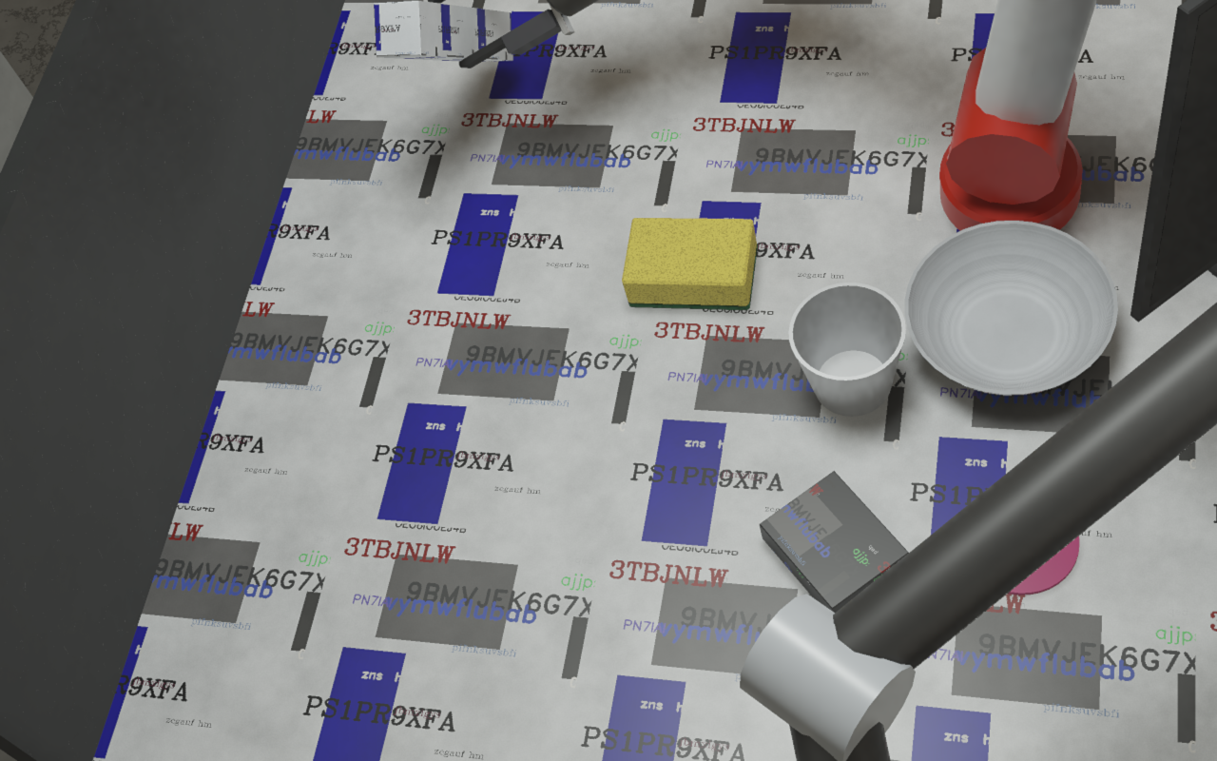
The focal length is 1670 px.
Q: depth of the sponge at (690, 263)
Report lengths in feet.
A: Around 5 ft
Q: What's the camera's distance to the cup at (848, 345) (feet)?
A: Around 4 ft
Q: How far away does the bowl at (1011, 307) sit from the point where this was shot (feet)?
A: Around 4 ft
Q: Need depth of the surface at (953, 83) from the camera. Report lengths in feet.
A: Around 5 ft
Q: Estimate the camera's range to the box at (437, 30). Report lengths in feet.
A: Around 5 ft
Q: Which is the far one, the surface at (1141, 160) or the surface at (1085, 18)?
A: The surface at (1141, 160)
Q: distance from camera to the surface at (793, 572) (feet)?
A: Around 4 ft
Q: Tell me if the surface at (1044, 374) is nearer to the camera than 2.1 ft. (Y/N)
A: N
